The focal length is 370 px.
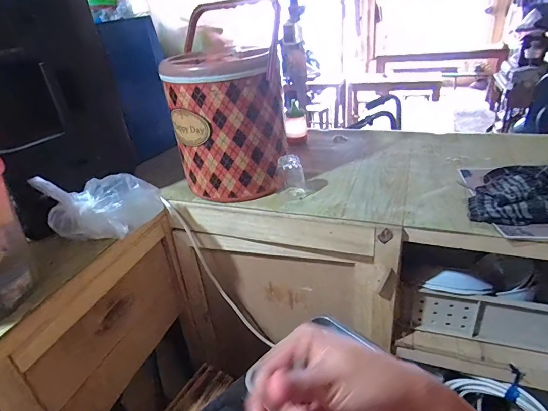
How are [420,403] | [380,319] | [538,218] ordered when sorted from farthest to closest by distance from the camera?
[380,319] > [538,218] > [420,403]

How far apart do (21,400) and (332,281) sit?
0.658 metres

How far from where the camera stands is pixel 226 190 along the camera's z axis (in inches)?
34.38

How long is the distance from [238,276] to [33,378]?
500 mm

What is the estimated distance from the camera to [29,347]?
2.069 feet

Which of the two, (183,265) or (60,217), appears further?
(183,265)

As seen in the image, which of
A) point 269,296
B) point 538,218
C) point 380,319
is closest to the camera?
point 538,218

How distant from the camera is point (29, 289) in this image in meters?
0.647

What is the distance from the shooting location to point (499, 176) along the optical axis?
83.0cm

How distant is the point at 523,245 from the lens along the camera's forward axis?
0.690 meters

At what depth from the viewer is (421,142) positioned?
112.4 cm

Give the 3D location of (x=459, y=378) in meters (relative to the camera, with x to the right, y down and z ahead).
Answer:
(0.467, 0.435, 0.923)

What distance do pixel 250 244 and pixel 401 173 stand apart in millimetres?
440

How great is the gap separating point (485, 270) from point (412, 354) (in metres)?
0.314

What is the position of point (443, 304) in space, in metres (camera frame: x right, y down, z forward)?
(0.404, 0.237, 0.873)

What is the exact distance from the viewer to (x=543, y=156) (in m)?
0.950

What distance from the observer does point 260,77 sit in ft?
2.571

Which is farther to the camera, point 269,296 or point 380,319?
point 269,296

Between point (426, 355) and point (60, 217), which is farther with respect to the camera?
point (426, 355)

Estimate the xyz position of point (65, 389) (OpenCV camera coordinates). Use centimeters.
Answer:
(-41.0, 36.1, 72.1)

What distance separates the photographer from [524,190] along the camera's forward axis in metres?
0.748

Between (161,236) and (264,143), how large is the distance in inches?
14.54

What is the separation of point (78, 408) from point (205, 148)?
609 mm
